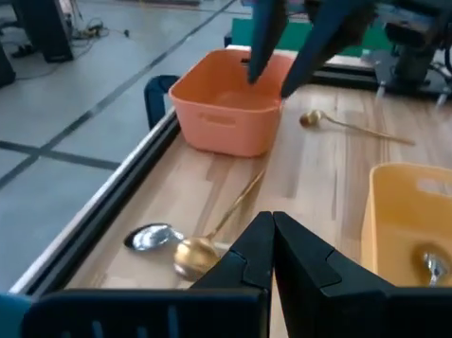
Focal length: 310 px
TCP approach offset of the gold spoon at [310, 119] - 392 mm
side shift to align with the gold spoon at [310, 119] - Right 91 mm
